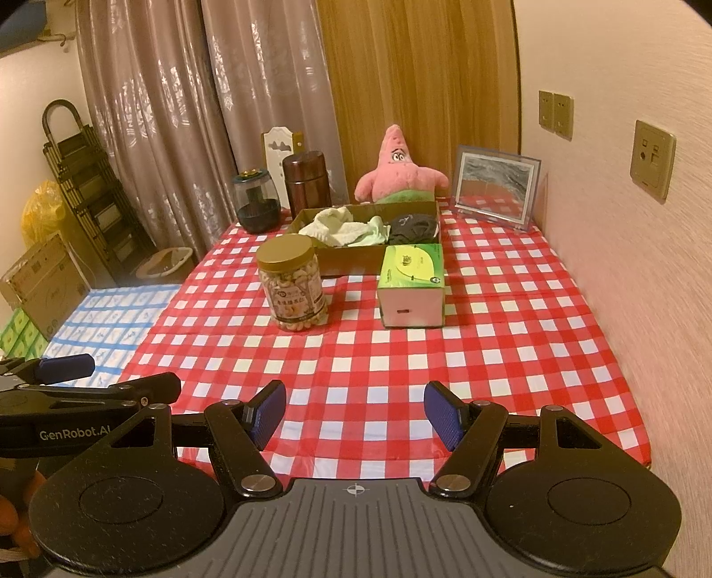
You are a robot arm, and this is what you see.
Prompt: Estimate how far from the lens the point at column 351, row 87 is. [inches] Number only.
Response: 28.6

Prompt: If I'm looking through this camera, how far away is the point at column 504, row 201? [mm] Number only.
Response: 698

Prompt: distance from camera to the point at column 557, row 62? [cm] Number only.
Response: 42.6

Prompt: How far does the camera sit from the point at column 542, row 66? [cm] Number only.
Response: 49.7

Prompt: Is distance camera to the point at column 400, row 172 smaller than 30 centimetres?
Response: no

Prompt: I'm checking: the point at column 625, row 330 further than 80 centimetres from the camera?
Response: no

